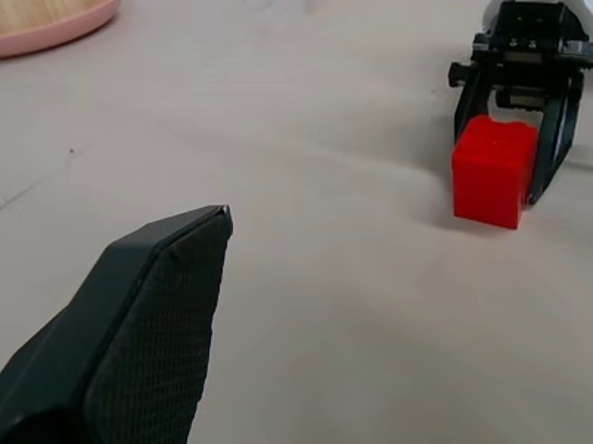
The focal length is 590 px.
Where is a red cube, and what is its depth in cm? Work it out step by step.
Location: (496, 171)
Edges: (481, 222), (499, 122)
Size in the image = √((499 - 481)² + (222 - 122)²) = 102 px
Real size ≈ 4.7 cm
Distance = focal length · real size / size in the image = 590 · 4.7 / 102 = 27.2 cm
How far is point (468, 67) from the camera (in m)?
0.313
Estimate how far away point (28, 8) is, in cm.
51.1
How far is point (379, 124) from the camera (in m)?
0.359
